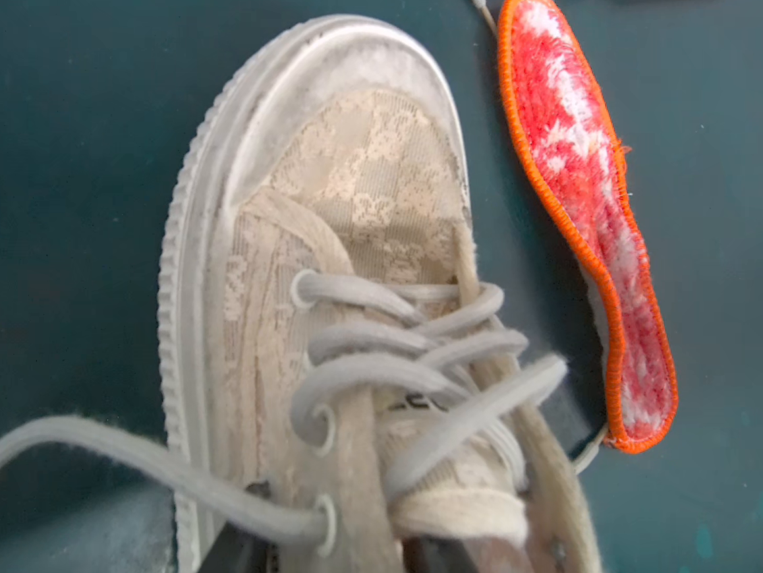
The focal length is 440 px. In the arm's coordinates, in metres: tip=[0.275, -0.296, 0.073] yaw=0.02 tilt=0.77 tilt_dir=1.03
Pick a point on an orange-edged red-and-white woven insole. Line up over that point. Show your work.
Orange-edged red-and-white woven insole: at (566, 141)
Going straight down, the gripper lands at: (257, 454)
Gap right in the picture ≈ 0.153 m
Gap up in the picture ≈ 0.127 m
Picture right, in the arm's axes = (cos(yaw), sin(yaw)) = (cos(0.02), sin(0.02)) = (1.000, 0.020)
Picture up, in the arm's axes = (-sin(yaw), cos(yaw)) = (-0.020, 1.000)
Move = gap right × picture right + gap up × picture up = 0.153 × (1.000, 0.020) + 0.127 × (-0.020, 1.000) = (0.150, 0.130) m
New position = tip + move = (0.275, -0.296) + (0.150, 0.130) = (0.425, -0.166) m
Length of the move = √(0.150² + 0.130²) = 0.198 m
Lined up before the move (within 0.02 m)? 0.198 ≥ 0.02, so no
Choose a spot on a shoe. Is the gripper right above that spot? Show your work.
Shoe: at (346, 383)
Going straight down, the gripper lands at: (257, 454)
Gap right in the picture ≈ -0.006 m (as if seen from straight overhead; perspective puts the point's pixel right of the landing spot)
Gap up in the picture ≈ 0.027 m
Picture right, in the arm's axes = (cos(yaw), sin(yaw)) = (cos(0.02), sin(0.02)) = (1.000, 0.020)
Picture up, in the arm's axes = (-sin(yaw), cos(yaw)) = (-0.020, 1.000)
Move = gap right × picture right + gap up × picture up = -0.006 × (1.000, 0.020) + 0.027 × (-0.020, 1.000) = (-0.007, 0.027) m
New position = tip + move = (0.275, -0.296) + (-0.007, 0.027) = (0.268, -0.269) m
Length of the move = √((-0.007)² + 0.027²) = 0.028 m
Lined up (within 0.02 m)? 0.028 ≥ 0.02, so no
